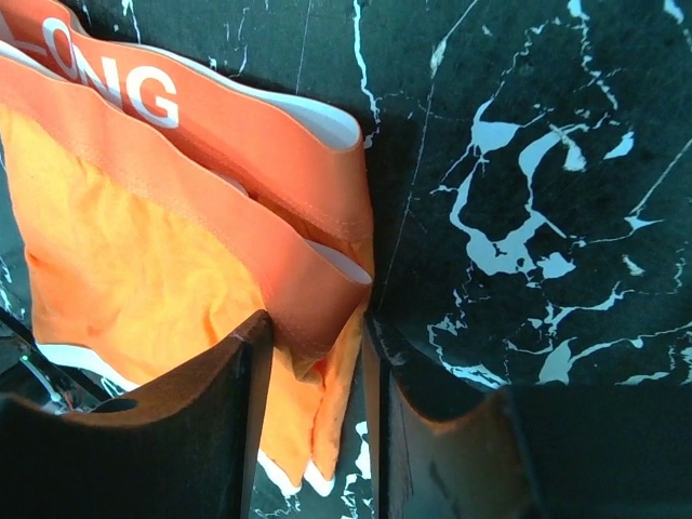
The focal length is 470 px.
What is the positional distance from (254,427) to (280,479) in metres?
0.156

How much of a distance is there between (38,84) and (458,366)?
0.518ft

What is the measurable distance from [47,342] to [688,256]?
1.098 ft

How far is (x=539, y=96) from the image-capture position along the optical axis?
0.298 ft

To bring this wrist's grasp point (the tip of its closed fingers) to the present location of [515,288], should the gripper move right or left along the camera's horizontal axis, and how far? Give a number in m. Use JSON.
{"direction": "right", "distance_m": 0.052}

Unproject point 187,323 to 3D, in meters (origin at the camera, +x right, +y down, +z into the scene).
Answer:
(-0.068, 0.028, 0.201)

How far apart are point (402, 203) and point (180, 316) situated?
0.124m

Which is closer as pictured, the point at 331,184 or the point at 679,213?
the point at 679,213

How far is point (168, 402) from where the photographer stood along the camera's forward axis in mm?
74

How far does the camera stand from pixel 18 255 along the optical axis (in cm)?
31.1

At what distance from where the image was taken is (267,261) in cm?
14.0

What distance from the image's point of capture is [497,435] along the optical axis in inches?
1.52

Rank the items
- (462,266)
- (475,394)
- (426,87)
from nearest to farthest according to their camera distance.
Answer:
(475,394) → (426,87) → (462,266)

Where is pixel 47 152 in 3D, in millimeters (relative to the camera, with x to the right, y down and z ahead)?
(-116, -41, 179)

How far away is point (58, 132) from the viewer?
156 mm

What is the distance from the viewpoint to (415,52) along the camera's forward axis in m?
0.098

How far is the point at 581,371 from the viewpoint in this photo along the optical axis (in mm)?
121

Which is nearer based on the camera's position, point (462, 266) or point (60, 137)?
point (462, 266)

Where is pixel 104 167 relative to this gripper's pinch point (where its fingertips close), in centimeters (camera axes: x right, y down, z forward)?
(-7.1, -5.0, 0.7)

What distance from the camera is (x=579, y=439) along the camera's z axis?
32mm

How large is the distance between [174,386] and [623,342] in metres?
0.100

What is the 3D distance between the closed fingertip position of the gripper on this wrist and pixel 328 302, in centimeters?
1.7

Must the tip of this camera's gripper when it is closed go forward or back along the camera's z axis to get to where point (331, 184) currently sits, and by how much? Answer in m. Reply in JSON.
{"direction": "back", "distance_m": 0.031}

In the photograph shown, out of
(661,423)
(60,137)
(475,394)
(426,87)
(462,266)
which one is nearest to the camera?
(661,423)

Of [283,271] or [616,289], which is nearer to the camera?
[616,289]

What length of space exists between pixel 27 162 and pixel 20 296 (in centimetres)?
23.2

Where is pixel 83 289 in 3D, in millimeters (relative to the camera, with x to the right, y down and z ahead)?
(-131, 15, 231)
